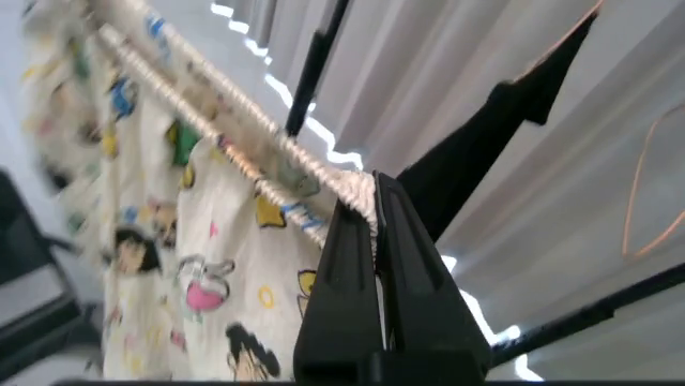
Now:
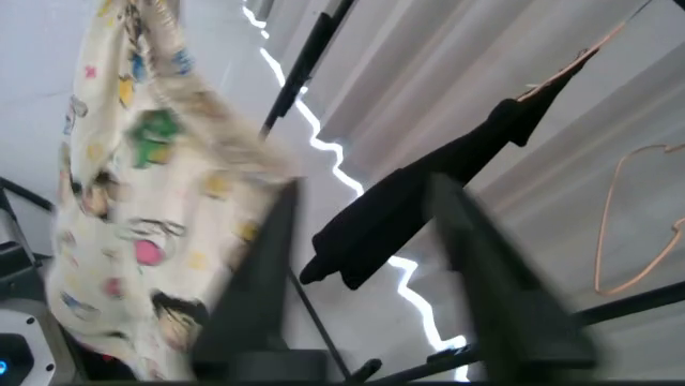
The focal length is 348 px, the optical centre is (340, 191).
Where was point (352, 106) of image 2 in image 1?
[363, 114]
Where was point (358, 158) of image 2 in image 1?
[377, 163]
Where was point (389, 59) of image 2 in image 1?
[391, 62]
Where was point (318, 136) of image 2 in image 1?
[335, 149]
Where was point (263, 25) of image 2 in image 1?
[265, 52]
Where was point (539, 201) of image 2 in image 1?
[570, 177]
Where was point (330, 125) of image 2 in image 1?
[344, 137]
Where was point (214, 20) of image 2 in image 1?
[219, 57]
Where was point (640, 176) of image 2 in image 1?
[676, 133]
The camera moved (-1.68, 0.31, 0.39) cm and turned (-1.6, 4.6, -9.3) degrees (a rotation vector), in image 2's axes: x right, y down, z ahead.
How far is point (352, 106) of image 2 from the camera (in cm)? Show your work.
Same point in image 1: (363, 114)
Lens distortion: small
Corrected for the turn = (363, 114) rotated by (1.6, -4.6, 9.3) degrees = (348, 107)
Parallax in x = 348 - 352 = -4 px, too small to triangulate
Depth ≈ 145.3 cm
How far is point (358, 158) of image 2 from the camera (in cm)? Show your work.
Same point in image 1: (377, 163)
Lens distortion: small
Corrected for the turn = (377, 163) rotated by (1.6, -4.6, 9.3) degrees = (354, 157)
Parallax in x = 354 - 358 = -4 px, too small to triangulate
Depth ≈ 147.4 cm
